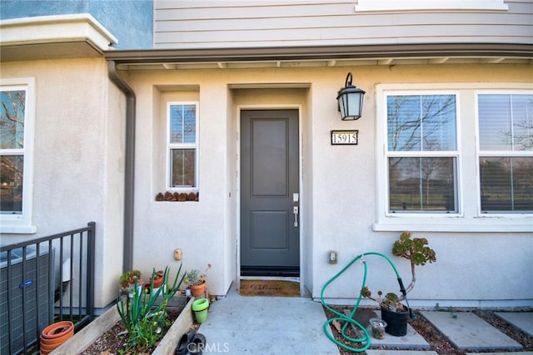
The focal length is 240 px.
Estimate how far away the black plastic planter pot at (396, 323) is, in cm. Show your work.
Edge pixels: (381, 307), (406, 334)
Physical size ≈ 34.6 cm
Size in pixels = √((406 - 381)² + (334 - 307)²) = 37 px
Depth = focal length × physical size / size in pixels = 240 × 34.6 / 37 = 224.4 cm
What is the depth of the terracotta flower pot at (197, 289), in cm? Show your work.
Edge pixels: (189, 289), (206, 284)
Physical size ≈ 18.9 cm
Size in pixels = √((206 - 189)² + (289 - 284)²) = 18 px
Depth = focal length × physical size / size in pixels = 240 × 18.9 / 18 = 252.0 cm
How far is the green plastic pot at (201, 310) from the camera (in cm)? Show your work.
Edge pixels: (202, 297), (198, 324)
Physical size ≈ 26.7 cm
Size in pixels = √((202 - 198)² + (324 - 297)²) = 27 px
Depth = focal length × physical size / size in pixels = 240 × 26.7 / 27 = 237.3 cm
